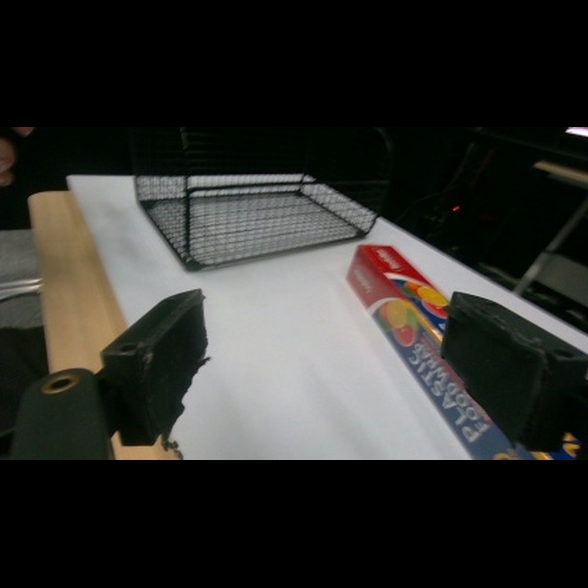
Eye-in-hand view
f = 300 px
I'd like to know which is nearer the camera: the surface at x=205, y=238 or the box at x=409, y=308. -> box at x=409, y=308
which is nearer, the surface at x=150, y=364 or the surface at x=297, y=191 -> surface at x=150, y=364
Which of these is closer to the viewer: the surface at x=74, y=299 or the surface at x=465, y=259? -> surface at x=74, y=299
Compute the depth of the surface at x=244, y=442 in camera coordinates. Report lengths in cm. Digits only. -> 20.7
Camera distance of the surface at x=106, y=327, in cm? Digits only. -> 28.4
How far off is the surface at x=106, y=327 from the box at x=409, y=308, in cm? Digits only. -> 29.0
